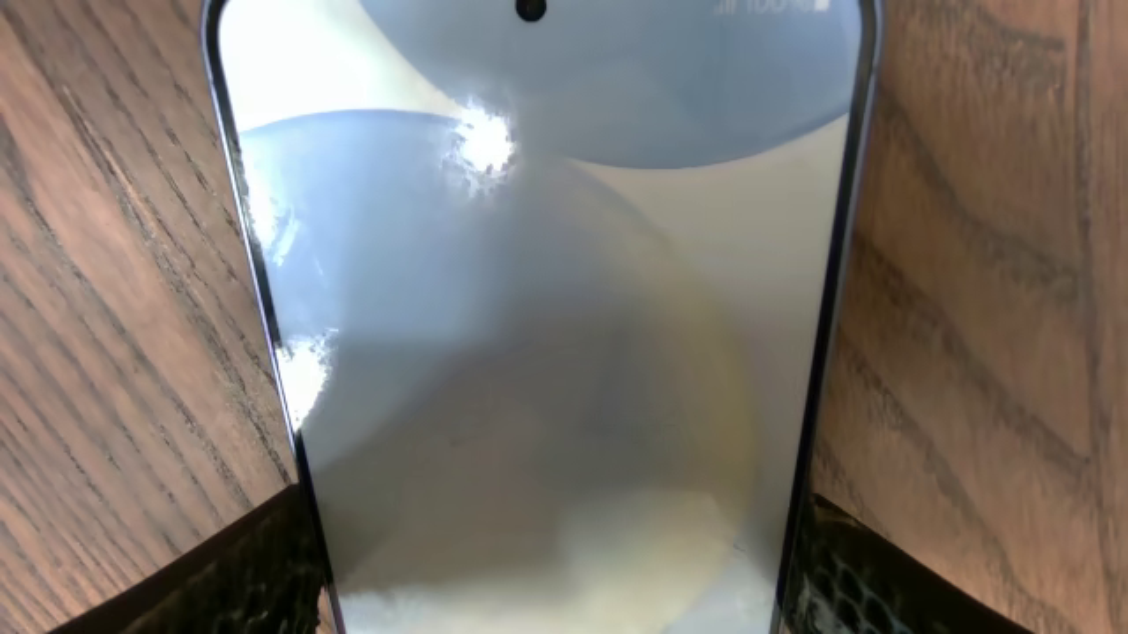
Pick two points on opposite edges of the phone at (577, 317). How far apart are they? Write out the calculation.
Actual size ≈ 7.2 cm
Edge pixels: (265, 317), (832, 317)
Size in pixels = 832 - 265 = 567 px
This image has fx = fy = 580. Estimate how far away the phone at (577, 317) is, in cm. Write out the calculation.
Depth = focal length * actual size / size in pixels = 580 * 7.2 / 567 = 7.4 cm
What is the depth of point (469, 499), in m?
0.081
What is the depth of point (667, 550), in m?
0.083
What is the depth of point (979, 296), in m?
0.084
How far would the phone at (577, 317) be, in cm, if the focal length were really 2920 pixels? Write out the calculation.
Depth = focal length * actual size / size in pixels = 2920 * 7.2 / 567 = 37.1 cm
